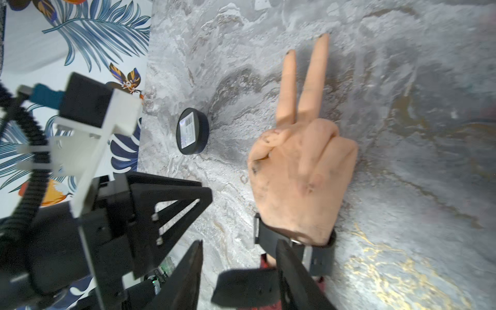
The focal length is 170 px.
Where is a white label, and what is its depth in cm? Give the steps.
Location: (186, 123)
Edge pixels: (186, 116), (188, 145)
Apparent size = sqrt((188 - 186)**2 + (145 - 116)**2) = 29 px
True size ~ 5.2 cm
Distance from the camera = focal length * true size / apparent size = 170 * 5.2 / 29 = 30.5 cm
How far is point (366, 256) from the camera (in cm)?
14.8
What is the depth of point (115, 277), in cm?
12.6
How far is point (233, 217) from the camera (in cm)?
25.4
